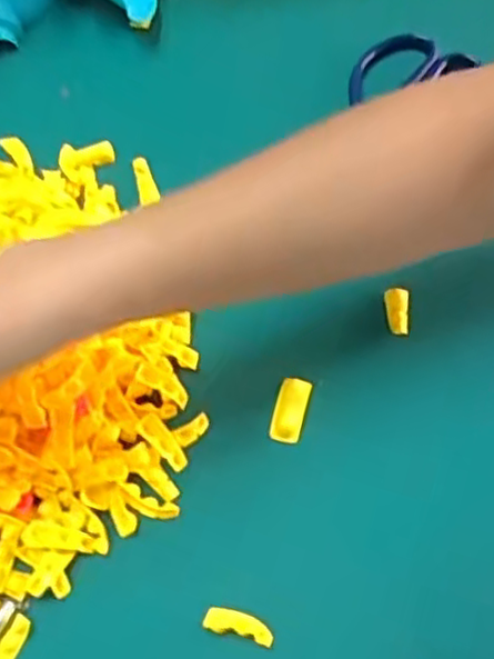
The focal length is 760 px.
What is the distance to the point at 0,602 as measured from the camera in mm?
327

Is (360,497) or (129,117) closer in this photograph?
(360,497)

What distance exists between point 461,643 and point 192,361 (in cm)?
18.3

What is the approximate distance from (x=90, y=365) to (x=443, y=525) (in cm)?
18.1

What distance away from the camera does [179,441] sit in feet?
1.175

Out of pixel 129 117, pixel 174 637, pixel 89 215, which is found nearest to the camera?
pixel 174 637

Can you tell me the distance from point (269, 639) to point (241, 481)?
7.3 centimetres

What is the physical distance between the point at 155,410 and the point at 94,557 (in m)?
0.074

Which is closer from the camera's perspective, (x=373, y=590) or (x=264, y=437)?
(x=373, y=590)

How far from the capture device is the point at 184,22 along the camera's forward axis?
525 mm

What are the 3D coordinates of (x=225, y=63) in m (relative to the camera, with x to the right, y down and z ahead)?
(-0.013, -0.175, 0.528)

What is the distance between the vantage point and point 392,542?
0.337 meters

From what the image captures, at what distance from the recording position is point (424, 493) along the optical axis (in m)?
0.347

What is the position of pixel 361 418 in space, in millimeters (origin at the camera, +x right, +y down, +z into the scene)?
(55, 43, 362)

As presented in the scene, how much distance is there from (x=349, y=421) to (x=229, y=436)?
58 mm

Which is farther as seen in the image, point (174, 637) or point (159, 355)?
point (159, 355)

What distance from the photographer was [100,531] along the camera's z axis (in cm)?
34.0

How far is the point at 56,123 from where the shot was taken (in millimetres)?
507

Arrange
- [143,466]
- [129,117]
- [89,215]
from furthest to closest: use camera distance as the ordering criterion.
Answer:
1. [129,117]
2. [89,215]
3. [143,466]

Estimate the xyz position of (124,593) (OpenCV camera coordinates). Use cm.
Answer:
(-5.4, 11.7, 32.8)

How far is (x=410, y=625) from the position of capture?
0.317 metres

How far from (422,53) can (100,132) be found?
8.29 inches

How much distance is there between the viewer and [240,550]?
0.335 meters
